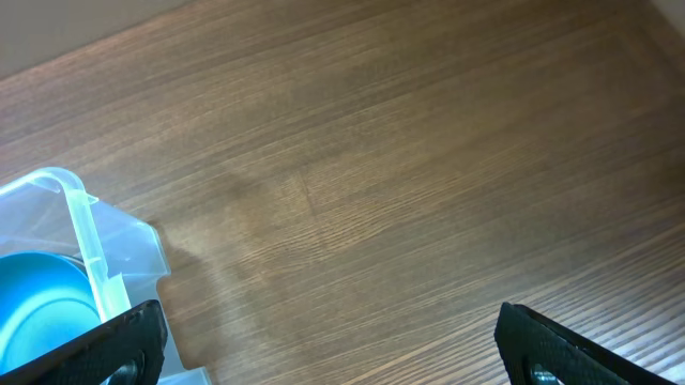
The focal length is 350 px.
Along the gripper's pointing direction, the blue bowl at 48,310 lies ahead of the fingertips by 18.6 cm.
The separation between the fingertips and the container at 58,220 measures 33.4 cm.
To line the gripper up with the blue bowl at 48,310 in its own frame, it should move 28.8 cm to the left and 17.7 cm down.
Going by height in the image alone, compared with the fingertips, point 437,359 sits lower.
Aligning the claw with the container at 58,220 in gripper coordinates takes 25.6 cm to the left and 8.3 cm down.
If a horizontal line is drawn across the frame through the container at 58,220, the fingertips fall below it.
